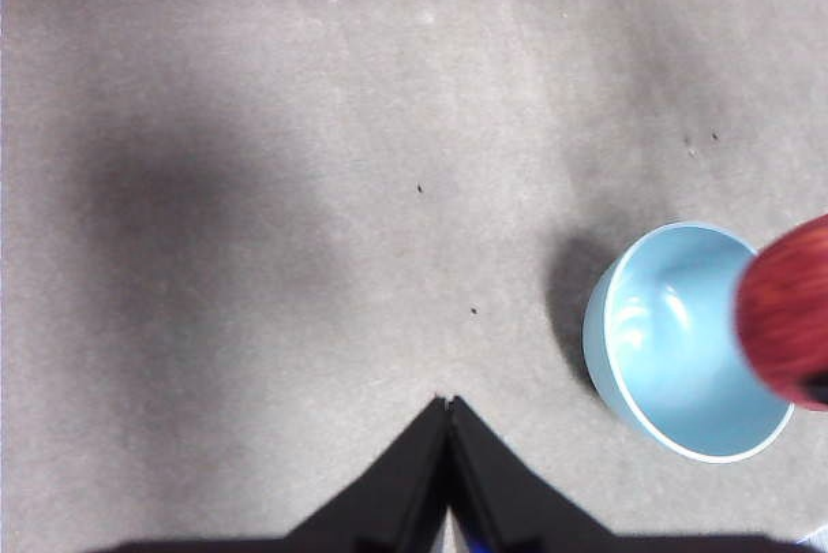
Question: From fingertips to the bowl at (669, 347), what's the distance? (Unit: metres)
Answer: 0.280 m

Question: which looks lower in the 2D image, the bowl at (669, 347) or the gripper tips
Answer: the gripper tips

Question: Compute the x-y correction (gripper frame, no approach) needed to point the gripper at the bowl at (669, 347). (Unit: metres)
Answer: right: 0.131 m and down: 0.090 m

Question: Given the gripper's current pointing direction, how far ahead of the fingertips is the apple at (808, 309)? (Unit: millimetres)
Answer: 92 mm

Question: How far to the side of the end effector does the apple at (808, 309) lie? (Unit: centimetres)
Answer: right: 12.2 cm

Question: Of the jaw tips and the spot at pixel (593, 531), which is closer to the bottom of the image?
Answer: the spot at pixel (593, 531)

